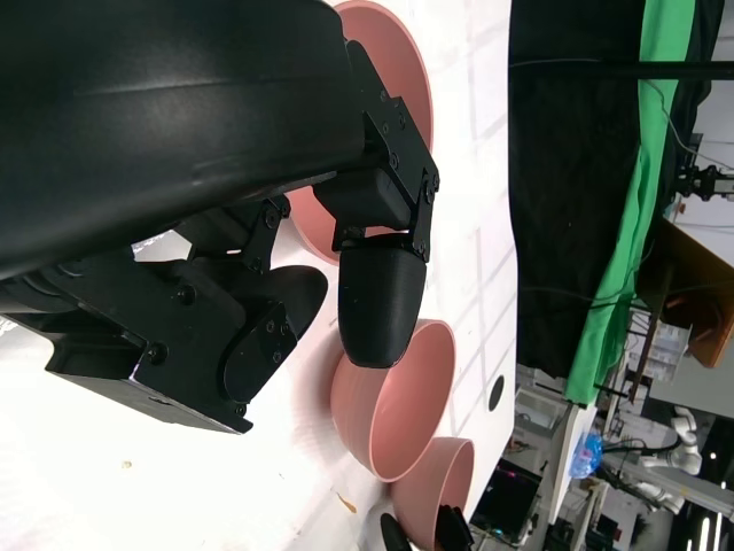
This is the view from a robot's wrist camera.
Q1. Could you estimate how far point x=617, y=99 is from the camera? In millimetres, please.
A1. Looks like 733 millimetres.

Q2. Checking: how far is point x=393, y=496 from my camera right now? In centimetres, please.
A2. Depth: 45.5 centimetres.

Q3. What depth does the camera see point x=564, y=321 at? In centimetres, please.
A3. It's about 101.5 centimetres away.

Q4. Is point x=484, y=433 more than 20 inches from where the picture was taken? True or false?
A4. true

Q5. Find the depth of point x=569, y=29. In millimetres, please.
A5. Somewhere near 695 millimetres.

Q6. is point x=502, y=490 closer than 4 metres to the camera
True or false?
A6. true

